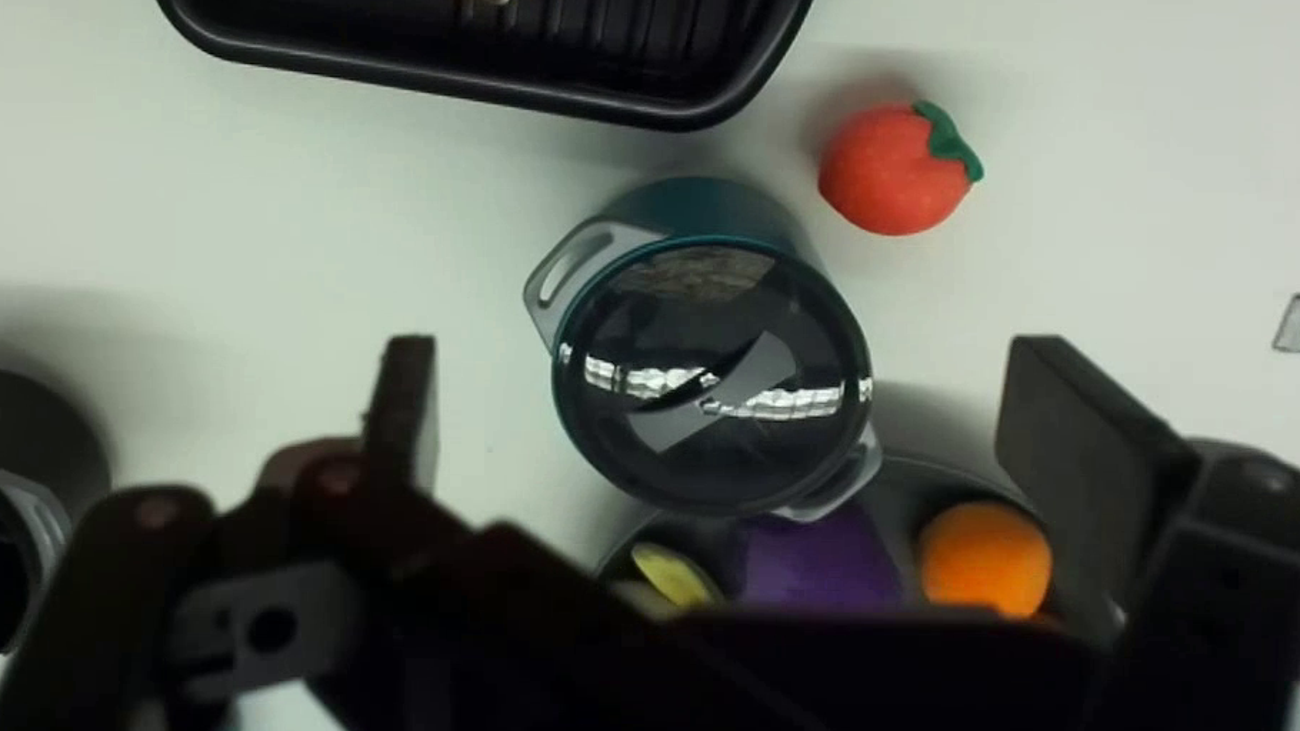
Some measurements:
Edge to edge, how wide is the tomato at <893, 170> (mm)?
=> About 52 millimetres.
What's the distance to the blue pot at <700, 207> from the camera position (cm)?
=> About 39.3 centimetres.
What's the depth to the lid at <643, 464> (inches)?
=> About 15.4 inches.
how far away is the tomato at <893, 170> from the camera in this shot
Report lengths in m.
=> About 0.386 metres.
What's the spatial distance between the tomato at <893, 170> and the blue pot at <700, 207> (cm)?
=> About 7.1 centimetres.
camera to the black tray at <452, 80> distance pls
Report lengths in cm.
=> About 40.8 centimetres.
